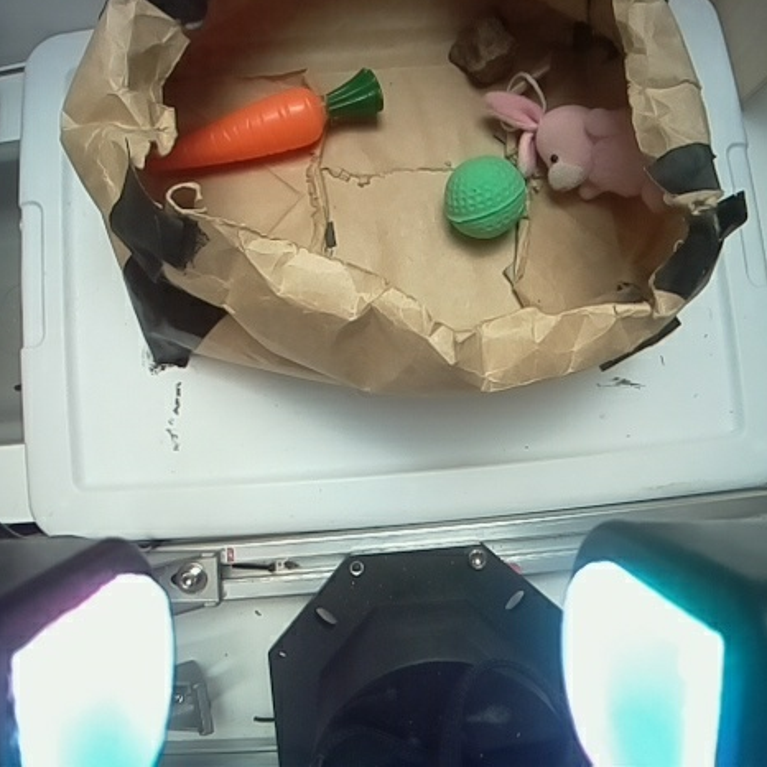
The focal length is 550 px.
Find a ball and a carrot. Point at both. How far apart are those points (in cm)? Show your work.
Ball: pixel (484, 198), depth ≈ 26.6 cm
Carrot: pixel (252, 127), depth ≈ 28.1 cm
Difference across the image ≈ 12.5 cm
Depth difference = 28.1 − 26.6 = 1.5 cm
Distance = √(difference across the image² + depth difference²) = √(12.5² + 1.5²) = 12.6 cm
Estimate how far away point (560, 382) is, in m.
0.285
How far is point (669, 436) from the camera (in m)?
0.281
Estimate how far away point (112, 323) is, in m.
0.294
